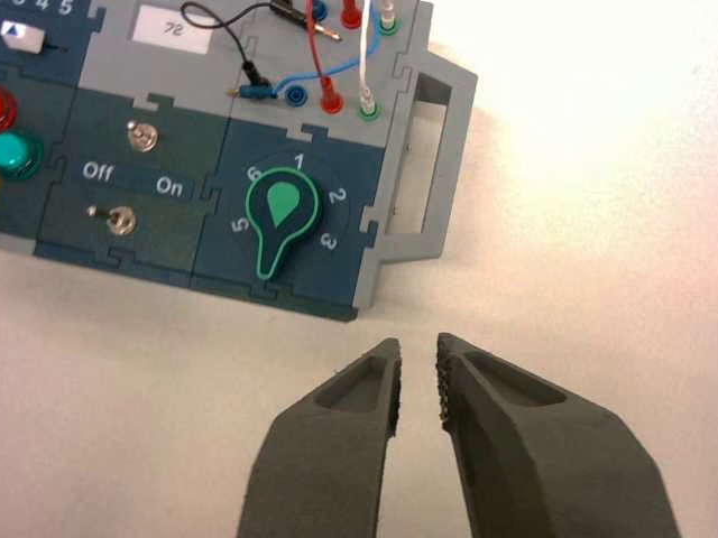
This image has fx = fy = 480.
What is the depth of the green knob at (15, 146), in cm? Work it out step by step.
Physical size ≈ 3.0 cm
Opposite edges: (15, 129), (15, 178)
Size in the image = 178 − 129 = 49 px
Depth = focal length × physical size / size in the image = 480 × 3.0 / 49 = 29.4 cm
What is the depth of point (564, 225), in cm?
37.4
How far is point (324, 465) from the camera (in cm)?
7.1
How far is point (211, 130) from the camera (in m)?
0.295
